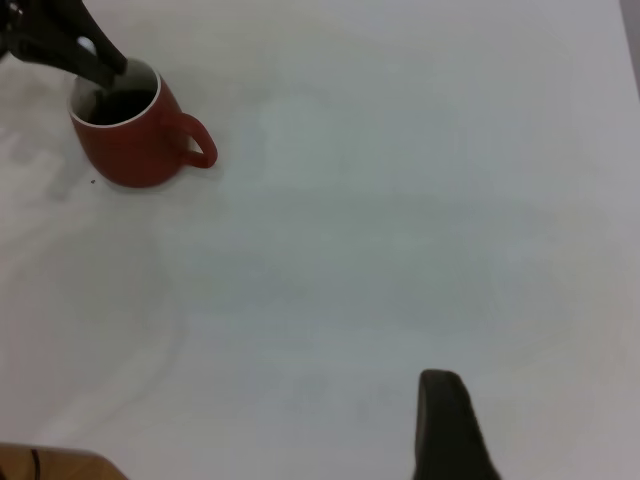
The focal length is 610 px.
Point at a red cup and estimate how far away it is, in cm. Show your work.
Position in the image: (138, 152)
Endpoints: (82, 144), (180, 109)
Size in the image = √((180 − 82)² + (144 − 109)²) = 104 px
Actual size ≈ 9.1 cm
Distance from the camera = focal length × actual size / size in the image = 610 × 9.1 / 104 = 53.4 cm
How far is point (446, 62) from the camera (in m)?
0.64
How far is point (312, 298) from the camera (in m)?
0.52
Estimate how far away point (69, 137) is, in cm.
62.0
